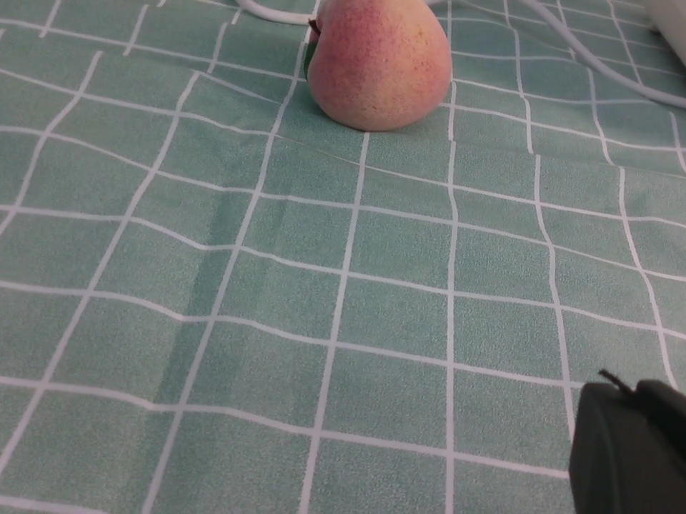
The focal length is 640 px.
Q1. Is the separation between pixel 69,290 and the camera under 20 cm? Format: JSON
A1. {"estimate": false}

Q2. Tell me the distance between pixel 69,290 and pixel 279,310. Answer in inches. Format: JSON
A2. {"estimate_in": 2.9}

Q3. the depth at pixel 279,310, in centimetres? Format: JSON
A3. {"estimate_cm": 24.7}

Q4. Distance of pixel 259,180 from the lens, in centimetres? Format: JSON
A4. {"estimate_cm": 29.7}

